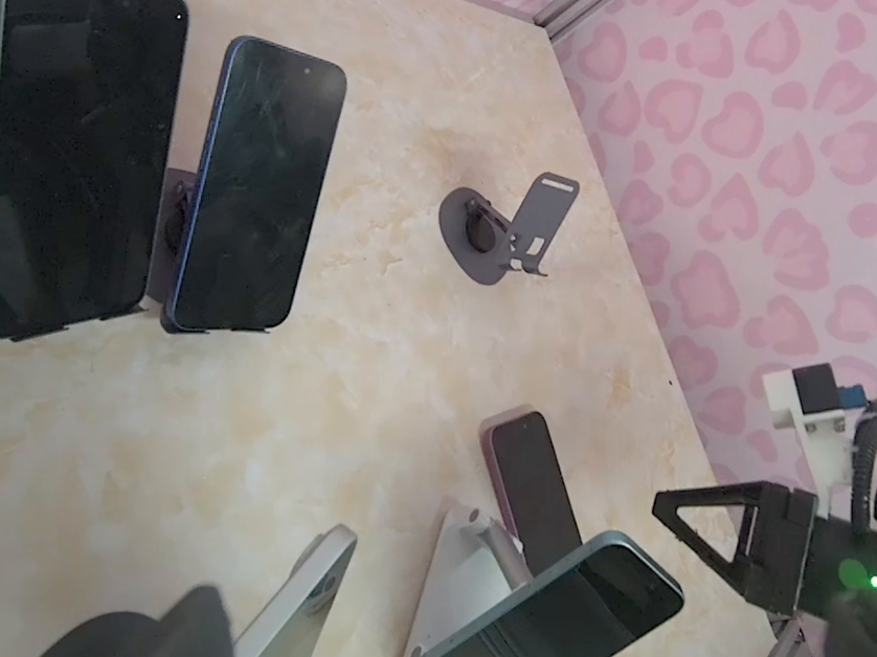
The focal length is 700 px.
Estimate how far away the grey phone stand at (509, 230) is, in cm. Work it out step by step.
Physical span ≈ 10.0 cm
Opposite edges: (445, 241), (562, 221)
Apparent span = √((562 − 445)² + (241 − 221)²) = 119 px
Distance from the camera = focal length × physical span / apparent span = 700 × 10.0 / 119 = 58.8 cm
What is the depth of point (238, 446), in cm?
38.6
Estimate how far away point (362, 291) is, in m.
0.495
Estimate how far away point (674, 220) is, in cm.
86.4
